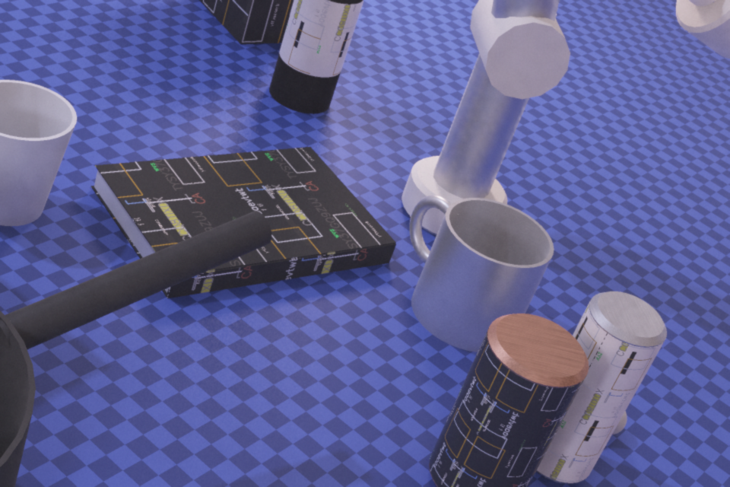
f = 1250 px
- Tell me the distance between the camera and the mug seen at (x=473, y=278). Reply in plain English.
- 0.914 m.
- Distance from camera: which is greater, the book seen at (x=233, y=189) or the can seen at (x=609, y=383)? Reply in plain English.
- The book is the more distant one.
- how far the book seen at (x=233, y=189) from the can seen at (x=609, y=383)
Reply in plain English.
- 0.349 m or so.
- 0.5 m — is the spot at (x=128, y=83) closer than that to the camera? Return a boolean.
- False
